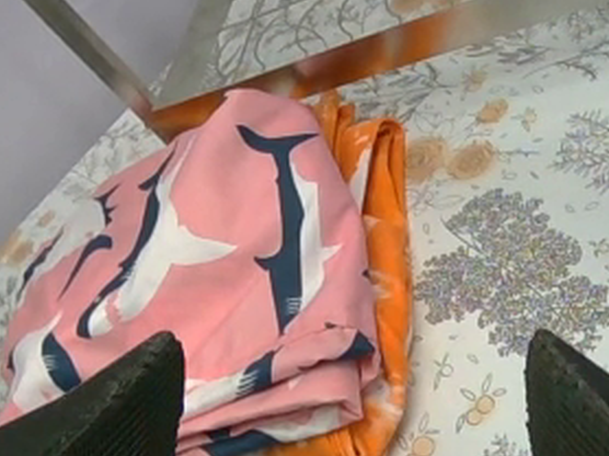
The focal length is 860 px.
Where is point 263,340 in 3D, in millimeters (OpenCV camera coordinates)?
(-20, 56, 432)

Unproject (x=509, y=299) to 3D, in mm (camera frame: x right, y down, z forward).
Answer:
(106, 37, 438)

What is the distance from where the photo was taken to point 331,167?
494 mm

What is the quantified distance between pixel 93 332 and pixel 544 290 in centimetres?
24.6

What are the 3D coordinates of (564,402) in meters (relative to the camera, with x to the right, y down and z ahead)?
(0.036, 0.024, 0.118)

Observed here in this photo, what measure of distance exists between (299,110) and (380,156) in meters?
0.06

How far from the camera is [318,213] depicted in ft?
1.53

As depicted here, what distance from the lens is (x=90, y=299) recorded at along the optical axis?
1.663ft

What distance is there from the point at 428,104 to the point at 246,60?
0.23 metres

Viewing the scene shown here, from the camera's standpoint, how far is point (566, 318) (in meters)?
0.41

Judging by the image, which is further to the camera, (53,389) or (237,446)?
(53,389)

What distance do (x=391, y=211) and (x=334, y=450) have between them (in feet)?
0.54

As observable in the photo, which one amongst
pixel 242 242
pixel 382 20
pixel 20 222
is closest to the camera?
pixel 242 242

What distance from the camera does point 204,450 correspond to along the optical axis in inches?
16.30

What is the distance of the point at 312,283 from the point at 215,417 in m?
0.08

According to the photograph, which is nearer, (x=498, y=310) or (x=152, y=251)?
(x=498, y=310)

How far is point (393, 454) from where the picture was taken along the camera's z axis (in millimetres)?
422

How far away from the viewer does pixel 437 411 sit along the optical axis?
423 mm

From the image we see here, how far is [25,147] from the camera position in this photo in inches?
33.23

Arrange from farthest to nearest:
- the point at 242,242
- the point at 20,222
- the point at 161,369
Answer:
the point at 20,222 → the point at 242,242 → the point at 161,369

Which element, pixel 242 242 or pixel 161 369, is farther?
pixel 242 242

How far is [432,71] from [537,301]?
8.84 inches

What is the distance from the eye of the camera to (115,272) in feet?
1.68
